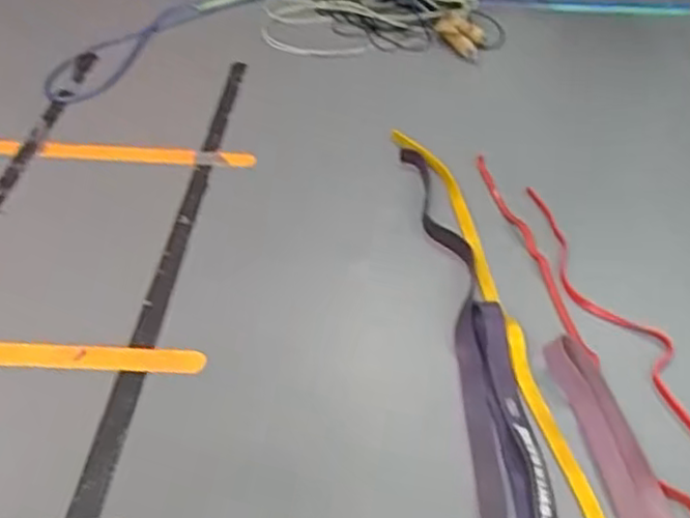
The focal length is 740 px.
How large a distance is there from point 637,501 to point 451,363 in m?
0.31

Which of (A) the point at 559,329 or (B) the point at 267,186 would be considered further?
(B) the point at 267,186

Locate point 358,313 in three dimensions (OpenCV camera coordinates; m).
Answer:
(0.025, 0.092, 1.255)

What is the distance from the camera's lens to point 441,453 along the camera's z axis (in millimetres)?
975

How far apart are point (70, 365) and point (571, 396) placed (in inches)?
27.34

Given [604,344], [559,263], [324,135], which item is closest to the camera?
[604,344]

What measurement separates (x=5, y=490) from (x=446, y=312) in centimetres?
65.9

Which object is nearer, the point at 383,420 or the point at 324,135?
the point at 383,420

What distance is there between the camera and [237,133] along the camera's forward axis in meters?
1.55

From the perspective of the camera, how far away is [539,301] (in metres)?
1.15

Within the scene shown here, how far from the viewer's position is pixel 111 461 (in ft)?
3.10

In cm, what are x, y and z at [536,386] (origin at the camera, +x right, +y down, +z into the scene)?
(26.7, 17.9, 101.3)

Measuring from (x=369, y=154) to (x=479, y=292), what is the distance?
0.44 metres

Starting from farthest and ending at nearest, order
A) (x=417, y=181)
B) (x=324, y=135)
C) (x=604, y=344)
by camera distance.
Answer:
1. (x=324, y=135)
2. (x=417, y=181)
3. (x=604, y=344)

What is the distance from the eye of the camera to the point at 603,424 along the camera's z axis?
958 millimetres

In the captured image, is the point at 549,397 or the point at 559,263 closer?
the point at 549,397

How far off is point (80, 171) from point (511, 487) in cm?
94.2

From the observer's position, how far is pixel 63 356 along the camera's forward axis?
1060 mm

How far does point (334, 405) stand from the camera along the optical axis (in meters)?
1.08

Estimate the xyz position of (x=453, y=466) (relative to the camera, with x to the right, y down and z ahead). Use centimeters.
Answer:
(14.2, 27.1, 95.4)

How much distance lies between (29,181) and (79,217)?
102 mm

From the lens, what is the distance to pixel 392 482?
960 millimetres

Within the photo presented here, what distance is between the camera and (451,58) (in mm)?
1760
